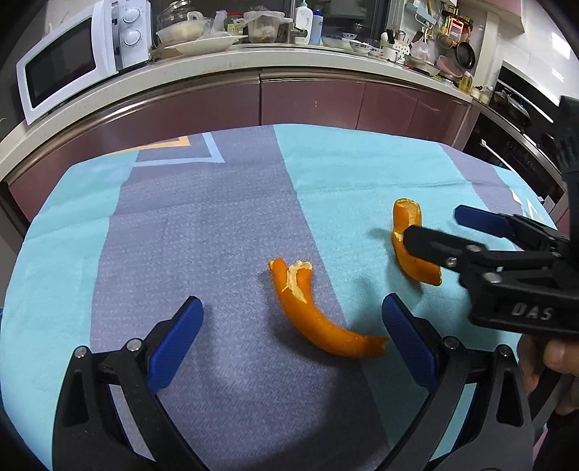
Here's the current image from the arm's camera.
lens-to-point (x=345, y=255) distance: 151 millimeters
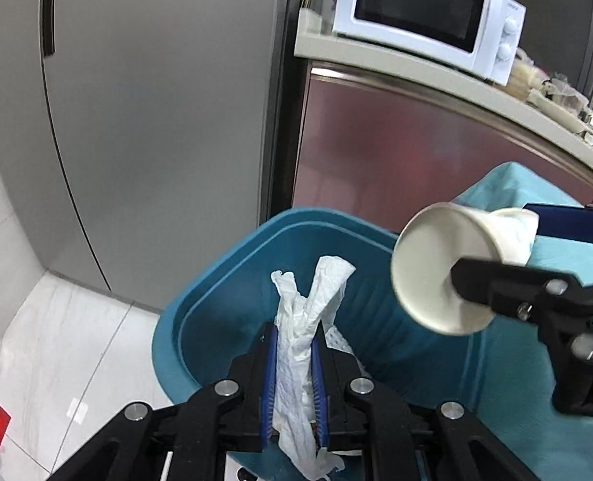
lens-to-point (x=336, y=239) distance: 259 millimeters
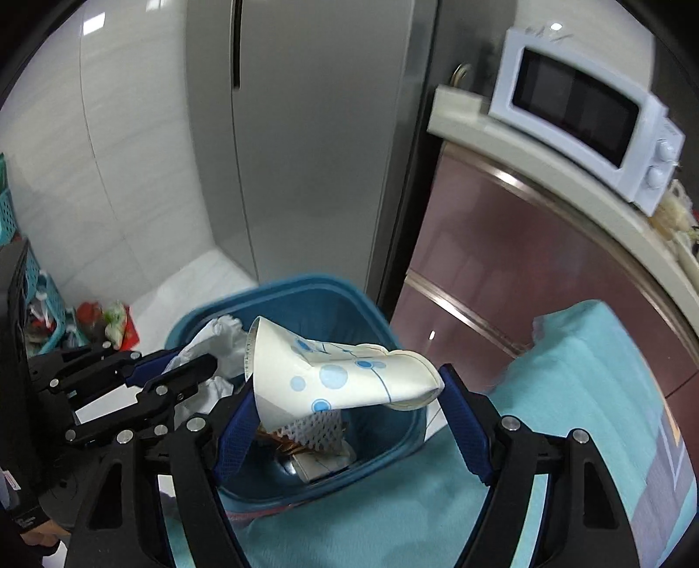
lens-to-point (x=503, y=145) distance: 322 millimeters
